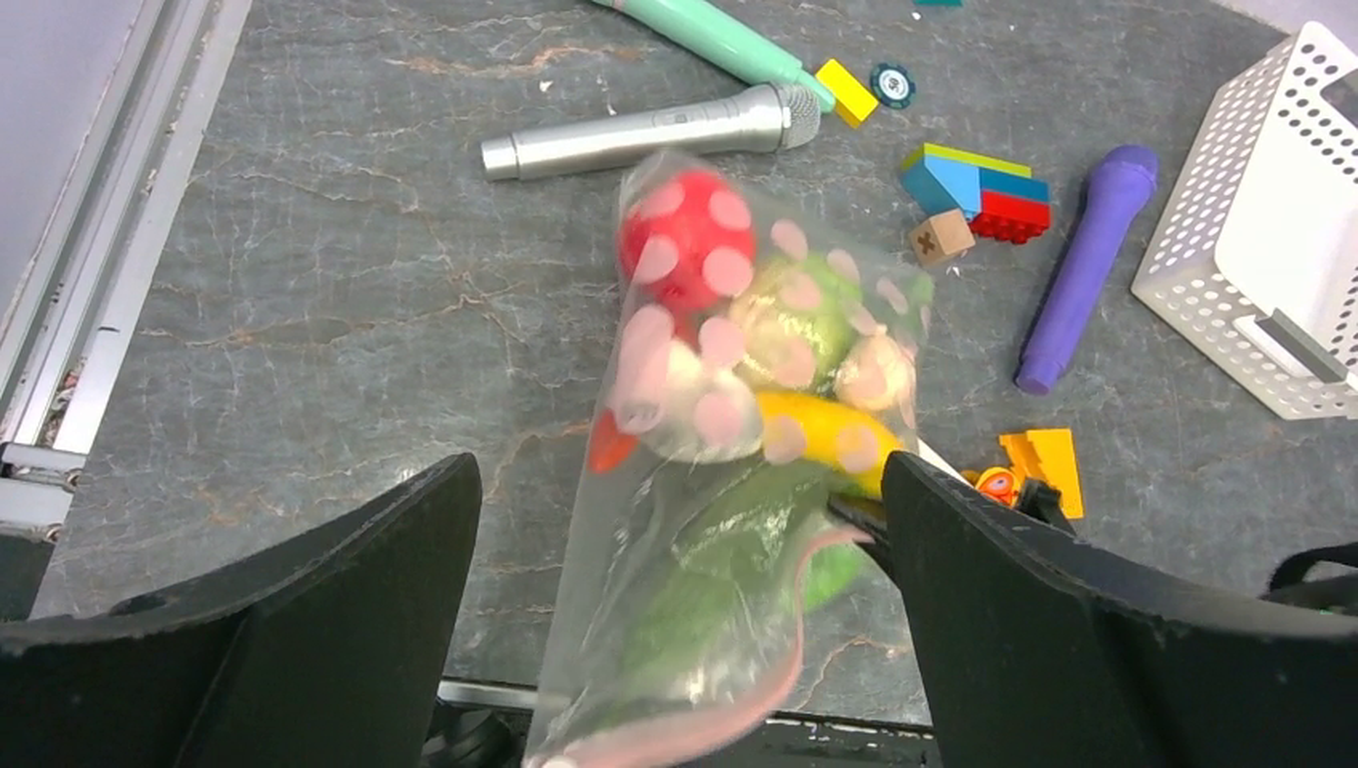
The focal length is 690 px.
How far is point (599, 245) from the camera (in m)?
0.460
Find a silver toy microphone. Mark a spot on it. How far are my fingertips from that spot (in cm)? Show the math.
Where the fingertips would meet: at (680, 472), depth ≈ 14.9 cm
Silver toy microphone: at (761, 120), depth ≈ 46.6 cm
Ahead = object depth − fingertip depth = 46.6 − 14.9 = 31.7 cm
Right of the fingertips ≈ 5.0 cm
Down from the fingertips ≈ -19.8 cm
Total distance = √(ahead² + right² + down²) = √(31.7² + 5.0² + (-19.8)²) = 37.7 cm
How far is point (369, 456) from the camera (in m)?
0.397
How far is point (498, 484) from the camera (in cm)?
41.4
